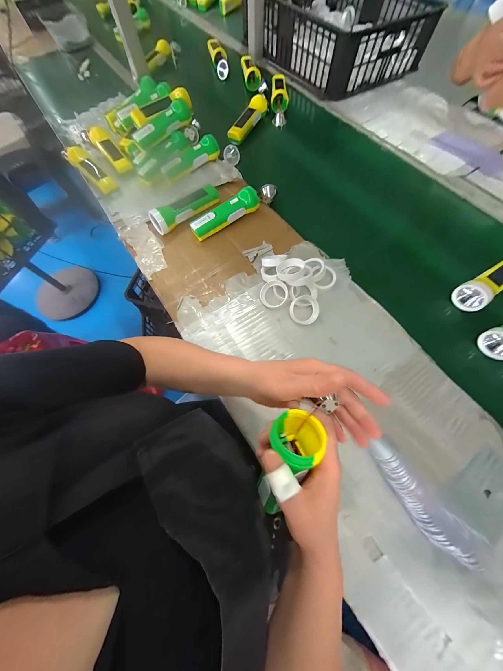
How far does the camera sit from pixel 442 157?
59.7 cm

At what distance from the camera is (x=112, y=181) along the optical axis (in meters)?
0.556

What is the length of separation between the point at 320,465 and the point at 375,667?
52.3cm

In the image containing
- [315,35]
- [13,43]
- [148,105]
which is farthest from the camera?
[13,43]

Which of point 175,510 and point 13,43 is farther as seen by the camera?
point 13,43

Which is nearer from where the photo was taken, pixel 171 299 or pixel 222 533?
pixel 222 533

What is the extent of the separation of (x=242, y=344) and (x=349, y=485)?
0.272 m

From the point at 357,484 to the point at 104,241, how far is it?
199.3cm

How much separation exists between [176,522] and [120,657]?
0.060 metres

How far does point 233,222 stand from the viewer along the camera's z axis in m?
0.521

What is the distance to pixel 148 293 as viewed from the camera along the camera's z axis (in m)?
0.998

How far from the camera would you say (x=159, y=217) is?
48.5cm

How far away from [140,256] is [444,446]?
26.02 inches

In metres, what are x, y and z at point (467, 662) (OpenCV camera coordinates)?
(0.252, 0.382, 0.261)

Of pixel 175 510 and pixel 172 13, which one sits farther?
pixel 172 13

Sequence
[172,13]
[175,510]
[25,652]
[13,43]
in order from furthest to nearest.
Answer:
[172,13] → [13,43] → [175,510] → [25,652]

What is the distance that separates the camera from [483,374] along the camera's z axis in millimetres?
440

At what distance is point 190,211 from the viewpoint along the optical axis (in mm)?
510

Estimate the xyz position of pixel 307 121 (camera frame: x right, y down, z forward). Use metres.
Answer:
(0.209, -0.795, 0.828)

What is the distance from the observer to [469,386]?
45.7 cm

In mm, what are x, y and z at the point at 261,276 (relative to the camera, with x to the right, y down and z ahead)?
(21, -119, 455)

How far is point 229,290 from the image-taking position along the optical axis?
18.21 inches

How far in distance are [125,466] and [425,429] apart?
408 mm
